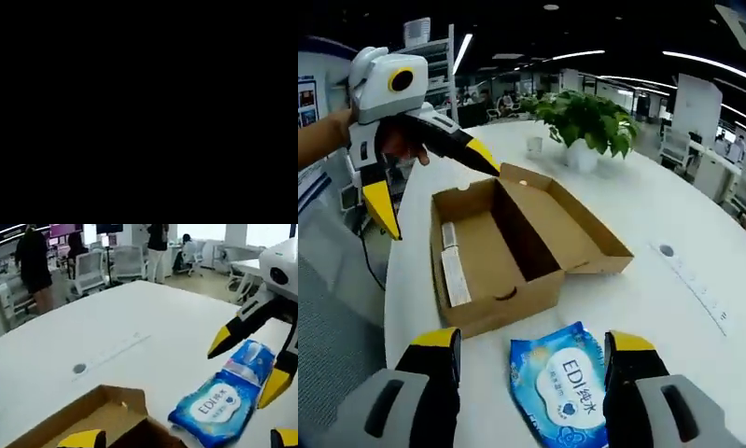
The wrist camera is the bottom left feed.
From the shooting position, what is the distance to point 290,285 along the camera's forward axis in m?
0.153

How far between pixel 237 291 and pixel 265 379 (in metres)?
2.018

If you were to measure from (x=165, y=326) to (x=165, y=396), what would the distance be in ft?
1.037

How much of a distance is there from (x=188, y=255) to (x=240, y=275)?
84.48 inches

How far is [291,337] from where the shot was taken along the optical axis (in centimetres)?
15.8

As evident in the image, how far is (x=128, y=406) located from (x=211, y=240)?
17.230ft

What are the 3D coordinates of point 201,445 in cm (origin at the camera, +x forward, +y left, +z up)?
(27.8, -8.3, -19.0)

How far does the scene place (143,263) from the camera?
297.6 centimetres

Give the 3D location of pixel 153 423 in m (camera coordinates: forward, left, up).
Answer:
(0.240, -0.003, -0.119)

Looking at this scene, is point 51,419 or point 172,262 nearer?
point 51,419

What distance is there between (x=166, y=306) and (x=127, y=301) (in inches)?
8.43

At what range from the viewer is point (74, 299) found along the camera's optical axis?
2638 millimetres

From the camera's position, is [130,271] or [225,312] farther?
[130,271]

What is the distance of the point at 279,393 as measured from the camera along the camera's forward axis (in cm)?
15.0

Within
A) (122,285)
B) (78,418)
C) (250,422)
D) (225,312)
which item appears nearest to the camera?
(250,422)

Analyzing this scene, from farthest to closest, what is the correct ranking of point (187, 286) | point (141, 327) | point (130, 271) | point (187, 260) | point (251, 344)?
1. point (187, 260)
2. point (187, 286)
3. point (130, 271)
4. point (141, 327)
5. point (251, 344)

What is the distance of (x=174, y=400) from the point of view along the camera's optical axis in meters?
0.379

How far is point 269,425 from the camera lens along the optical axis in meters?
0.281

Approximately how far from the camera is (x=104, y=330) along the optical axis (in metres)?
0.675

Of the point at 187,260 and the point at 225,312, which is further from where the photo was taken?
the point at 187,260

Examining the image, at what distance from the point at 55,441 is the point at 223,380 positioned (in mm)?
368

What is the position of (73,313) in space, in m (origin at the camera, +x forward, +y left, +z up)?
(0.848, 0.363, 0.108)

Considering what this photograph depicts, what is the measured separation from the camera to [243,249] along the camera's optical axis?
3787 mm
